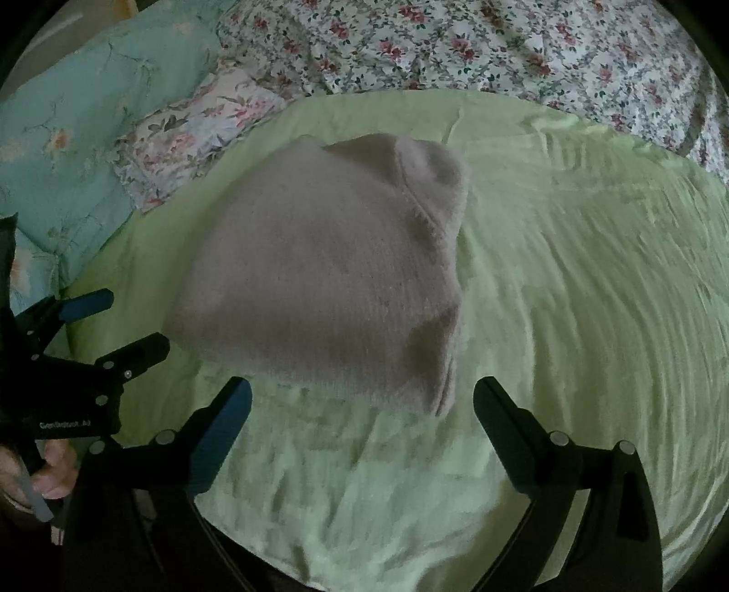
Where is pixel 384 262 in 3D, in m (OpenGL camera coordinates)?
(0.015, 0.027, -0.185)

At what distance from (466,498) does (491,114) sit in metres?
0.503

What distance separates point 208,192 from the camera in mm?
422

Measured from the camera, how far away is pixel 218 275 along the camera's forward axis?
0.665 ft

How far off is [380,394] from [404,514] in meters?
0.082

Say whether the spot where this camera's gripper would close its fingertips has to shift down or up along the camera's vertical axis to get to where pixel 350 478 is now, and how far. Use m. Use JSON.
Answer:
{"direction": "down", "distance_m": 0.074}

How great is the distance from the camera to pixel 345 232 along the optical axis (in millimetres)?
200

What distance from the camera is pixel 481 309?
0.670ft

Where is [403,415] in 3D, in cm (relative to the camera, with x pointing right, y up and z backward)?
(2.6, -7.3, -17.1)

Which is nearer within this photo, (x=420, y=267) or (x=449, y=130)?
(x=420, y=267)

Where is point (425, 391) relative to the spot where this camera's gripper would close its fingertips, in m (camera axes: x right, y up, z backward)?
(0.033, -0.012, -0.016)

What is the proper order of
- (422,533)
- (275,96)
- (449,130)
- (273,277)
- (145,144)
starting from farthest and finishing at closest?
(275,96), (145,144), (449,130), (273,277), (422,533)

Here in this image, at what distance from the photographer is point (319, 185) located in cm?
23.2

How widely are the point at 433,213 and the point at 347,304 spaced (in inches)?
3.55

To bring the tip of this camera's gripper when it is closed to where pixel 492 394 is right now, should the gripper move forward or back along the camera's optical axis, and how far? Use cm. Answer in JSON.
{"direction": "back", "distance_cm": 3.6}

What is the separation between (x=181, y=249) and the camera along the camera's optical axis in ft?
1.126

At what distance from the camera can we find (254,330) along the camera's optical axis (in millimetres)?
184

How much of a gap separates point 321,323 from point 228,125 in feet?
1.833

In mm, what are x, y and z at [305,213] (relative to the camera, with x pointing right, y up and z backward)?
(-44, 71, -213)

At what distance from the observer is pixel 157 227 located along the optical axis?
1.363ft

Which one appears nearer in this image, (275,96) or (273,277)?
(273,277)

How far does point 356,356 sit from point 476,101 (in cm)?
48.1

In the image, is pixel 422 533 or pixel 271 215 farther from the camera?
pixel 271 215

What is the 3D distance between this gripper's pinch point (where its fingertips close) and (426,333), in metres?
0.054

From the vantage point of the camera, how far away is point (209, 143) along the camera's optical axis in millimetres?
467

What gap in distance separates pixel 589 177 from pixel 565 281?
0.678 ft

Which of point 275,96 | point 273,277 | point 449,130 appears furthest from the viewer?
point 275,96
